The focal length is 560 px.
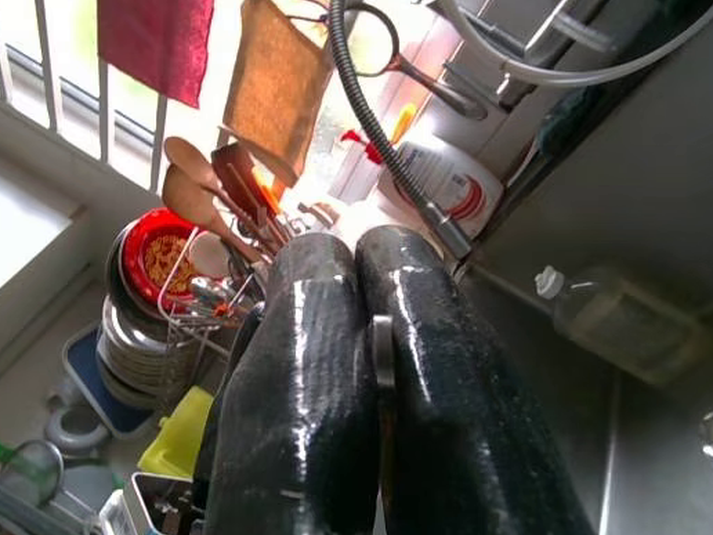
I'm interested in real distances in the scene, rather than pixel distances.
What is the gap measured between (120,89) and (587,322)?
0.775 meters

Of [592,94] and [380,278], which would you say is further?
[592,94]

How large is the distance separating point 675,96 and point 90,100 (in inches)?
34.43

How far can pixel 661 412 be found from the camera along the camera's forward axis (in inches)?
21.60

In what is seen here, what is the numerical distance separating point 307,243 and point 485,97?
0.485 metres

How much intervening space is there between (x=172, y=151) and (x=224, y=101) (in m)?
0.103

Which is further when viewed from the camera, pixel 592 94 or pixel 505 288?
pixel 505 288

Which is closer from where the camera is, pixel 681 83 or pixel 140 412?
pixel 681 83

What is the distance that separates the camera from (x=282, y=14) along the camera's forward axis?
0.605 m

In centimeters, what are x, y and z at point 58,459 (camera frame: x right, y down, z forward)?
(-57.1, 36.8, 100.5)

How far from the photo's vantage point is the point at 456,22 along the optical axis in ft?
1.554

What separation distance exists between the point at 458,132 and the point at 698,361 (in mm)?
338

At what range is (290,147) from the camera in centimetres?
72.8

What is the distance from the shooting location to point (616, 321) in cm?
54.2

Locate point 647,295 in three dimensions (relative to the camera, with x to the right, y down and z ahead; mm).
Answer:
(288, 27, 545)

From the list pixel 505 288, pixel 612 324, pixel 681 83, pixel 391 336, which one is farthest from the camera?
pixel 505 288

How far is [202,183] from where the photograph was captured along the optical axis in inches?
28.94

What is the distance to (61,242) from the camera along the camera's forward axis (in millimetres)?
980

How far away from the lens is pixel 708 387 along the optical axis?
512mm

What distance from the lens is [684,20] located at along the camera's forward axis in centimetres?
39.4

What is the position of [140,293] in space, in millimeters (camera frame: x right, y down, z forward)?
(-315, 38, 773)

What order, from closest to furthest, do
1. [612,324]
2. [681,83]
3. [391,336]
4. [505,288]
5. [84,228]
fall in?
[391,336], [681,83], [612,324], [505,288], [84,228]

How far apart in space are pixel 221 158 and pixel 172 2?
21.2 centimetres
